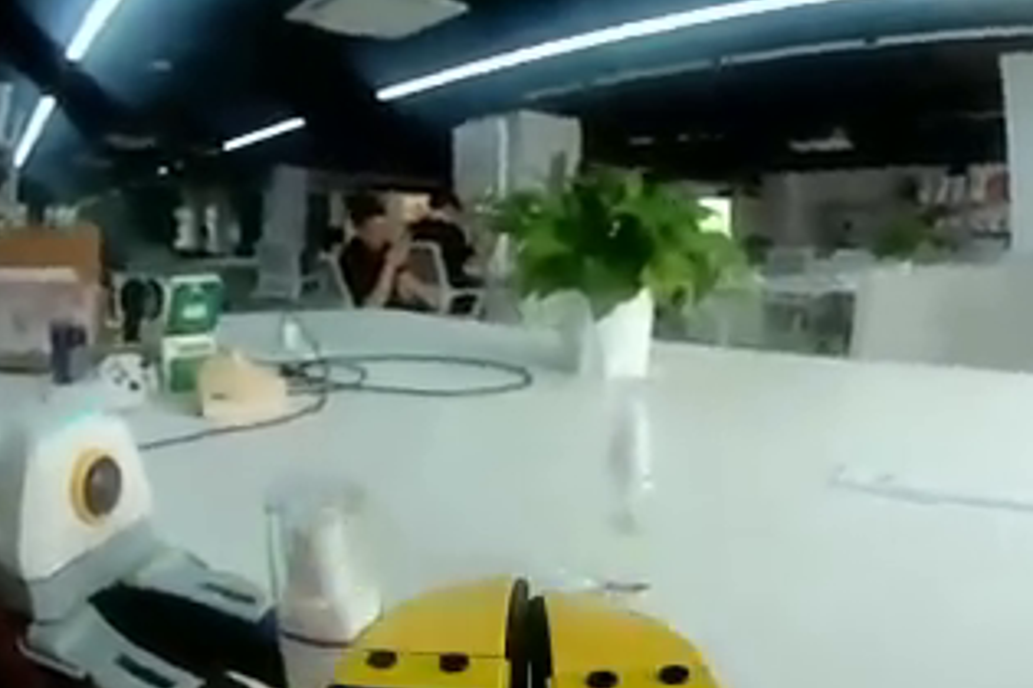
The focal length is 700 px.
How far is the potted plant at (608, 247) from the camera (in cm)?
100.5
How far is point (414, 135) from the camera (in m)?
5.405
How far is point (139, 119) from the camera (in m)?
4.908
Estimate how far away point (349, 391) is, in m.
0.904
